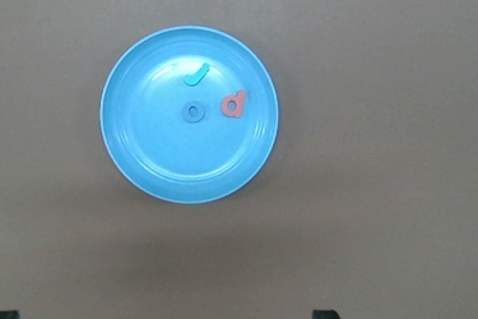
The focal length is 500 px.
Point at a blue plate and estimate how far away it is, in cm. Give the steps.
Pixel: (190, 112)
Edge pixels: (149, 35), (228, 193)
Size in the image = sqrt((228 - 149)^2 + (193 - 35)^2) = 177 px
Actual size ≈ 19.6 cm
Distance = focal length * actual size / size in the image = 500 * 19.6 / 177 = 55.4 cm
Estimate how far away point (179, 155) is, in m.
0.567
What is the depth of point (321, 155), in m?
0.577
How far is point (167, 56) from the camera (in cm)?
55.5
